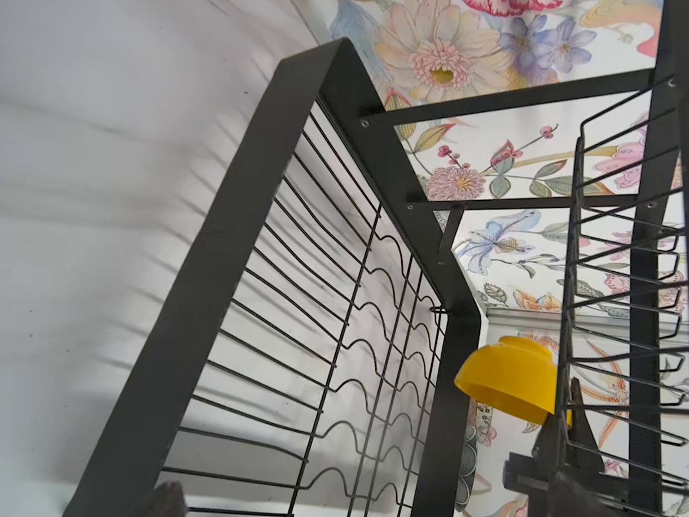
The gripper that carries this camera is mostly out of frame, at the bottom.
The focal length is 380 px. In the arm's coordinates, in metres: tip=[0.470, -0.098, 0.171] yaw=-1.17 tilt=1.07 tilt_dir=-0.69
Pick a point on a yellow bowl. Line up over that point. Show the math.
Yellow bowl: at (507, 379)
Going straight down, the gripper lands at: (67, 399)
Gap right in the picture ≈ 0.271 m
Gap up in the picture ≈ -0.034 m (measured in the arm's xy plane; from this camera angle, the point appears above the landing spot)
Picture right, in the arm's axes = (cos(yaw), sin(yaw)) = (cos(-1.17), sin(-1.17)) = (0.390, -0.921)
Picture up, in the arm's axes = (-sin(yaw), cos(yaw)) = (0.921, 0.390)
Move = gap right * picture right + gap up * picture up = 0.271 * (0.390, -0.921) + (-0.034) * (0.921, 0.390) = (0.074, -0.263) m
New position = tip + move = (0.470, -0.098) + (0.074, -0.263) = (0.544, -0.361) m
Distance to move = sqrt(0.074^2 + (-0.263)^2) = 0.273 m
Lined up already (within 0.02 m)? 0.273 >= 0.02, so no
